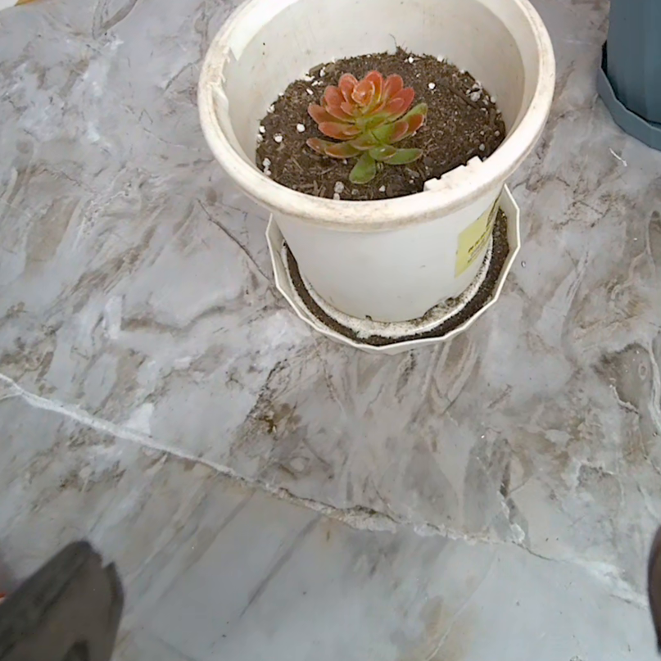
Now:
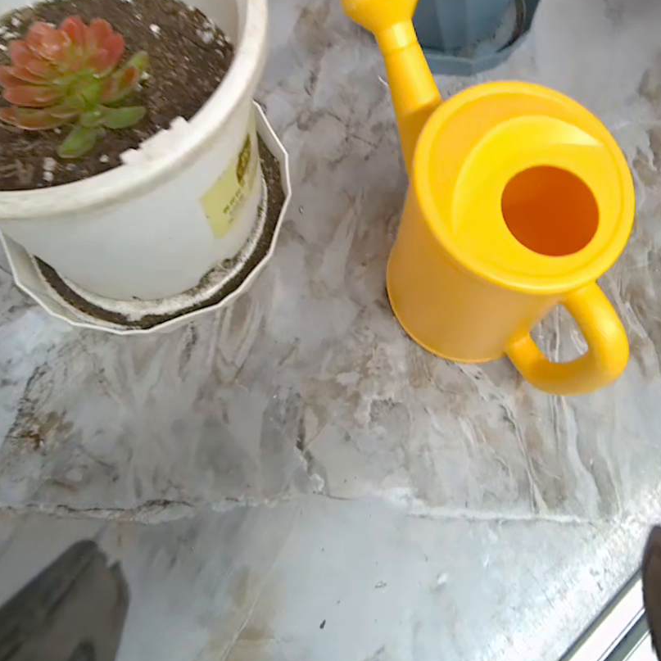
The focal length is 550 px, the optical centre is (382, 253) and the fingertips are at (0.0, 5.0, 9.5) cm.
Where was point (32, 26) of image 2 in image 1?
[341, 76]
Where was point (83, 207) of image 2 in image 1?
[390, 221]
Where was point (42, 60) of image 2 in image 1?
[351, 102]
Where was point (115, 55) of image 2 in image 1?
[407, 103]
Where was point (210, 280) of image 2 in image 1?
[433, 314]
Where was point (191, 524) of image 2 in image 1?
[392, 539]
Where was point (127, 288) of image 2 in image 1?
[365, 307]
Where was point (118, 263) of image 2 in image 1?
[372, 281]
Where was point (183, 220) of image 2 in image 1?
[440, 251]
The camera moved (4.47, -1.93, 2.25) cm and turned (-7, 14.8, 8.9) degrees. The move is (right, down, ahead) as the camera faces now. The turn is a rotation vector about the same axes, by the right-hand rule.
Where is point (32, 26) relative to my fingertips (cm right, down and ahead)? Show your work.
Match in image 1: (341, 76)
Lens distortion: small
Without the rotation = (341, 76) rotated by (7, -14.8, -8.9) degrees = (150, 6)
Parallax in x = 150 - 32 = 118 px
Pixels from centre = 150 - 382 = -232 px
Depth = (focal length * move right - pixels from centre * move ahead) / parallax = (550 * 4.47 - (-232) * 2.25) / 118 = (2458.5 - (-522)) / 118 = 2980.5 / 118 = 25.3 cm
Right of the camera: about -16.1 cm
Down from the camera: about -9.8 cm
Offset = (right, down, depth) - fingertips = (-16.1, -9.8, 25.3) - (0.0, 5.0, 9.5) = (-16.1, -14.8, 15.8) cm
Would closing now pinch that exact spot? no
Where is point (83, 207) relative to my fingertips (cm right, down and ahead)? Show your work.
Match in image 1: (390, 221)
Lens distortion: small
Without the rotation = (390, 221) rotated by (7, -14.8, -8.9) degrees = (234, 161)
Parallax in x = 234 - 83 = 151 px
Pixels from centre = 234 - 382 = -148 px
Depth = (focal length * move right - pixels from centre * move ahead) / parallax = (550 * 4.47 - (-148) * 2.25) / 151 = (2458.5 - (-333)) / 151 = 2791.5 / 151 = 18.5 cm
Right of the camera = (x - centre x) * depth / focal length = (83 - 382) * 18.5 / 550 = -10.1 cm
Down from the camera = (y - centre y) * depth / focal length = (207 - 253) * 18.5 / 550 = -1.5 cm
Offset = (right, down, depth) - fingertips = (-10.1, -1.5, 18.5) - (0.0, 5.0, 9.5) = (-10.1, -6.5, 9.0) cm
Would closing now pinch that exact spot? no
